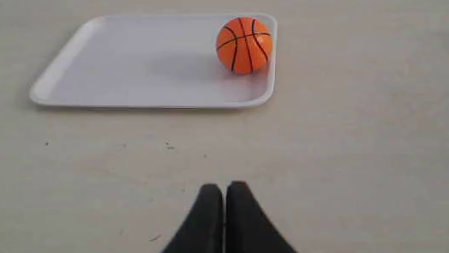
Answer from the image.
[request] How wide is the ball from the gripper's point of view, in centimetres? No need to be exact. Format: JSON
[reply] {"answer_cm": 6}
[request] The ball — depth, in centimetres? No need to be exact. Format: JSON
[reply] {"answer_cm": 42}
